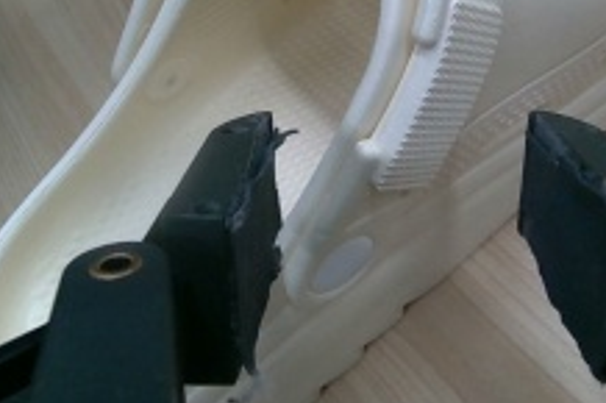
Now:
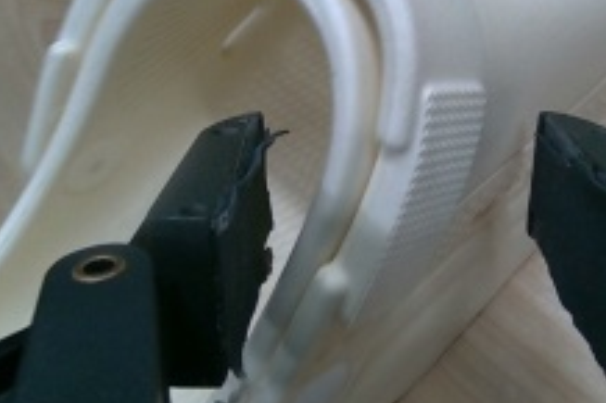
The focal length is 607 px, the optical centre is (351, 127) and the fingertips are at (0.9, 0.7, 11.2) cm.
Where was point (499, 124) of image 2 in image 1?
[512, 54]
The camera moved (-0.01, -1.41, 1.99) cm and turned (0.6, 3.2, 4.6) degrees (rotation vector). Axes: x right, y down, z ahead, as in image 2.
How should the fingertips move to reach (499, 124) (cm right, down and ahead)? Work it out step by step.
In image 1: (512, 54)
Lens distortion: small
Corrected for the turn = (512, 54) rotated by (-0.6, -3.2, -4.6) degrees = (470, 50)
Shift in y = 50 - 124 = -74 px
Pixels from centre = 50 - 127 = -77 px
Depth = (focal length * move down - pixels from centre * move ahead) / shift = (607 * (-1.41) - (-77) * 1.99) / (-74) = (-855.87 - (-153.23)) / (-74) = -702.64 / (-74) = 9.5 cm
Right of the camera = (x - centre x) * depth / focal length = (499 - 351) * 9.5 / 607 = 2.3 cm
Down from the camera = (y - centre y) * depth / focal length = (124 - 127) * 9.5 / 607 = 0.0 cm
From the fingertips = (right, down, depth) - fingertips = (2.3, 0.0, 9.5) - (0.9, 0.7, 11.2) = (1.4, -0.7, -1.7) cm
Between the fingers? maybe
